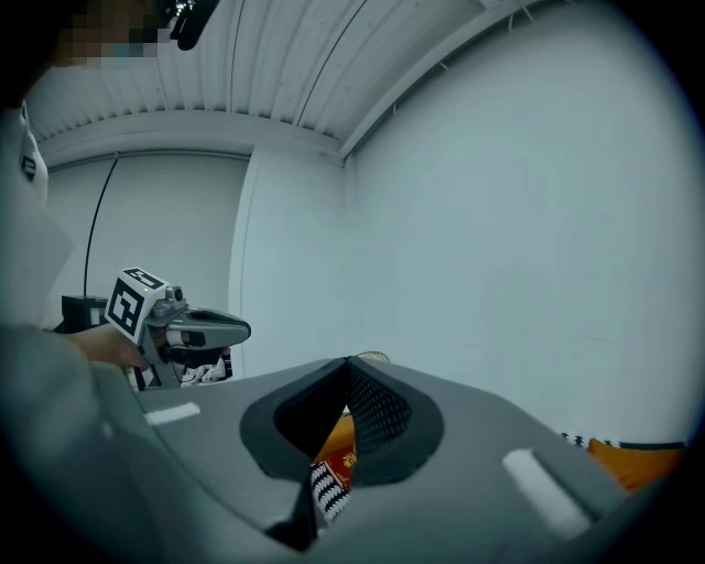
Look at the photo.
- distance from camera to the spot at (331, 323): 1.71 m
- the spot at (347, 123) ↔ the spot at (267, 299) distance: 2.18 m
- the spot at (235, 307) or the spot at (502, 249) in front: the spot at (502, 249)
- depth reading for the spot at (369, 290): 1.49 m
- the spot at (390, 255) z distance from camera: 1.32 m
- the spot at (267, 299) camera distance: 1.46 m
